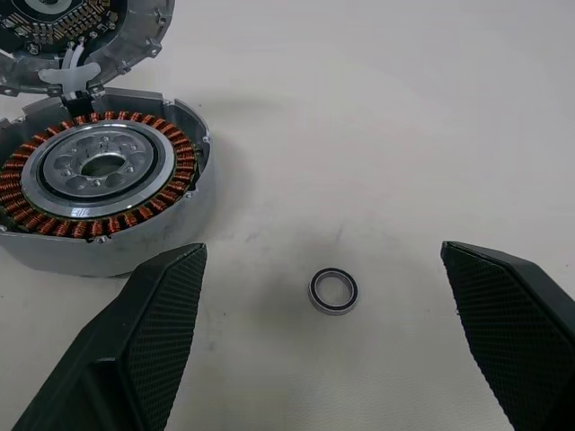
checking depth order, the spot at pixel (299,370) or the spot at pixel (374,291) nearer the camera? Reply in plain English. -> Between the spot at pixel (299,370) and the spot at pixel (374,291), the one that comes first in depth is the spot at pixel (299,370).
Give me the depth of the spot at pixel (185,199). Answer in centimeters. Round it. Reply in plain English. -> The camera's distance to the spot at pixel (185,199) comes out to 14 cm.
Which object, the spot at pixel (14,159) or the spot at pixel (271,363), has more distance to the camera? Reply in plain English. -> Of the spot at pixel (14,159) and the spot at pixel (271,363), the more distant from the viewpoint is the spot at pixel (14,159).
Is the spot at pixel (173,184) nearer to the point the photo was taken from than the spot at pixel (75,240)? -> Nope
